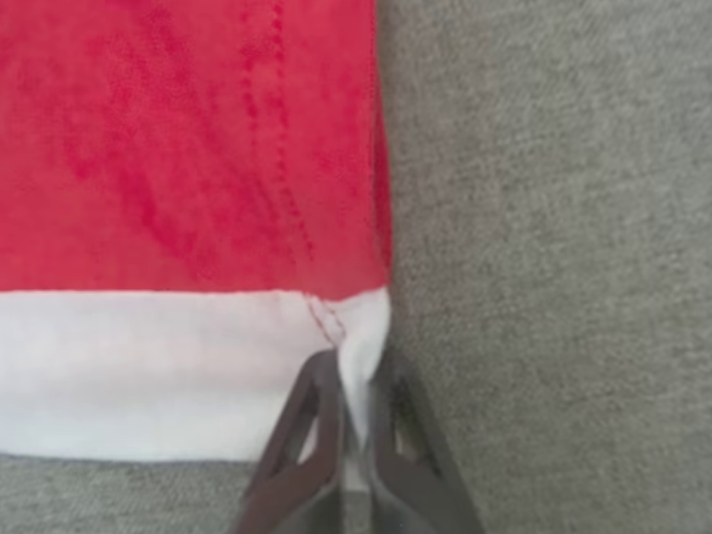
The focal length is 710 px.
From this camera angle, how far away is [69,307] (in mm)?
103

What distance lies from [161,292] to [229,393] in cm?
1.7

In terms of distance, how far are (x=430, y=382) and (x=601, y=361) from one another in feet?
0.074

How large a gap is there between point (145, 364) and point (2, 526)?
0.118 ft

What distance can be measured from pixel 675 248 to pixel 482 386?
1.19 inches

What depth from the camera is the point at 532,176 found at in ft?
0.299

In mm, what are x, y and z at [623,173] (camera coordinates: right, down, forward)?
(34, -12, 89)

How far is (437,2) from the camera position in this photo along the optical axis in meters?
0.096

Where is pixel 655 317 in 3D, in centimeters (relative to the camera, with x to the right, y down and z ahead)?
(3.8, 0.6, 8.9)

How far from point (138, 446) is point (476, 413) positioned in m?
0.049

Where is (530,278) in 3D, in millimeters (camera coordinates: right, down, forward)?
(23, 2, 91)

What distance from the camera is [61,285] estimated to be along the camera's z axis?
0.339 feet

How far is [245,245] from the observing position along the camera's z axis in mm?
99

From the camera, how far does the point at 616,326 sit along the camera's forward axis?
0.295ft

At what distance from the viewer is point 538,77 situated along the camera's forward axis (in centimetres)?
9.2

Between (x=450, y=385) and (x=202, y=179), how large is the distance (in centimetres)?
4.5

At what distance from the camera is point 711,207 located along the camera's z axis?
0.087 metres

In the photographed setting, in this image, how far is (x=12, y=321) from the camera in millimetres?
104
